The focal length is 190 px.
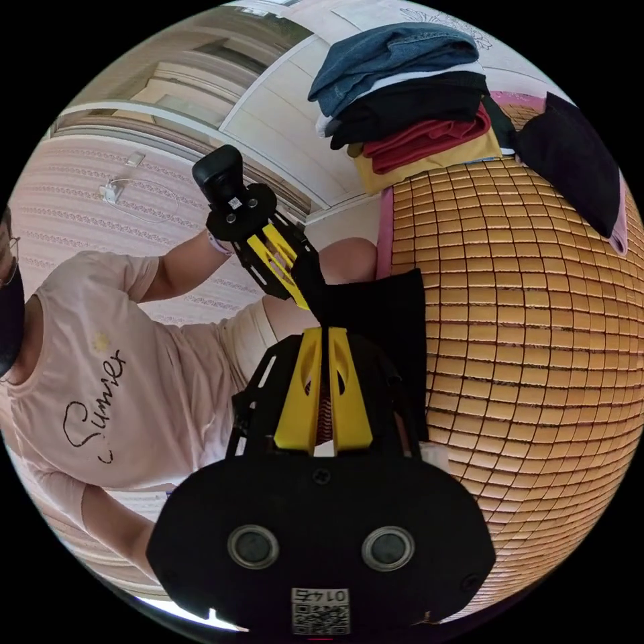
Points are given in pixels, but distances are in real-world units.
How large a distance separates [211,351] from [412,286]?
1.095 ft

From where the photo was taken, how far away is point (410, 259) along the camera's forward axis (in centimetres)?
24.6

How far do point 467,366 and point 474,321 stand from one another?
5.4 cm

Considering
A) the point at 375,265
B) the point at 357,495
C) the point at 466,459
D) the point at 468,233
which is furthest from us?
the point at 375,265

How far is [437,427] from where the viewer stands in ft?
0.606

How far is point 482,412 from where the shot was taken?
0.155 m

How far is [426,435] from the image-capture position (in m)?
0.188

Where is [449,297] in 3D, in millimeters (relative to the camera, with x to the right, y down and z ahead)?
(162, -40, 204)

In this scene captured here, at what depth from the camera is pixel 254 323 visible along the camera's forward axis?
29.5 centimetres

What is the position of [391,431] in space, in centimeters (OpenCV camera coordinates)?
(2.5, 3.7, 6.0)

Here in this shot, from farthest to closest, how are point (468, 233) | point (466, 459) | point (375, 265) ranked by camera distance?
point (375, 265) > point (468, 233) > point (466, 459)

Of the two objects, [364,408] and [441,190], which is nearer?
[364,408]

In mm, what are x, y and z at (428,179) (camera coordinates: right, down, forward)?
(185, -259, 233)

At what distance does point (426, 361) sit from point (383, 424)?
0.183m

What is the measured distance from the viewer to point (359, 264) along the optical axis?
0.293 m

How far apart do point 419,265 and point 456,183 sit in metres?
0.171

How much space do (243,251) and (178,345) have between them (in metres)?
0.216

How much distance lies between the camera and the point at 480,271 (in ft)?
0.590

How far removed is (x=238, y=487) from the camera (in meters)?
0.039

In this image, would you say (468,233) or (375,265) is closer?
(468,233)

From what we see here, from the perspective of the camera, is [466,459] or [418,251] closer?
[466,459]

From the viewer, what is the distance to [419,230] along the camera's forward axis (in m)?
0.240

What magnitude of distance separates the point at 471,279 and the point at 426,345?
104 millimetres
